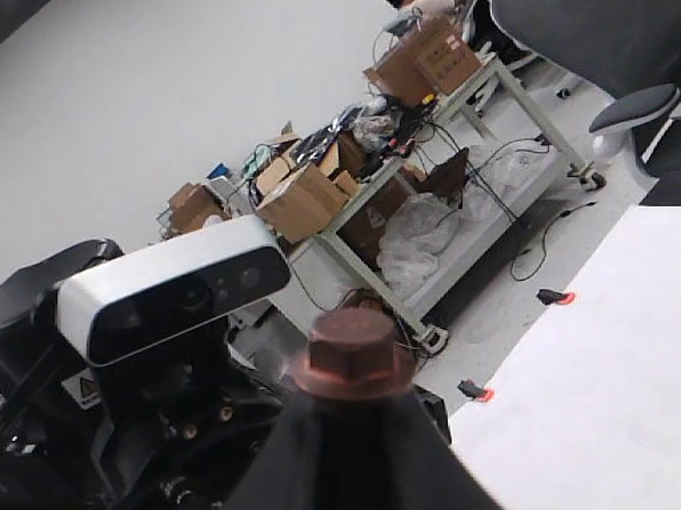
<question>I wonder if the spot at pixel <343, 88> is further away from the camera than the spot at pixel <301, 286>.</question>
<answer>Yep</answer>
<question>Of the spot at pixel <339, 20> and the spot at pixel <436, 251>, which lies nearer to the camera?</question>
<answer>The spot at pixel <436, 251>, it seems.</answer>
<question>How long would a straight line from the spot at pixel <88, 225> to the spot at pixel <339, 20> be? A rough figure will do.</question>
<answer>Roughly 2.2 m in a straight line.</answer>
<question>Need depth of the spot at pixel <64, 213> from the camera. A rough figure will do.</question>
<answer>Roughly 4.3 m from the viewpoint.</answer>
<question>Could you tell me how far apart the spot at pixel <436, 251> and the spot at pixel <139, 97> really are? A rough figure will do.</question>
<answer>approx 2.4 m</answer>
<question>Estimate the camera's range to the spot at pixel <88, 225>. A rough figure will do.</question>
<answer>Somewhere near 4.4 m.</answer>
<question>Can you tell how far the spot at pixel <139, 97> is from the camera? A rough figure will do.</question>
<answer>The camera is 4.4 m from the spot at pixel <139, 97>.</answer>
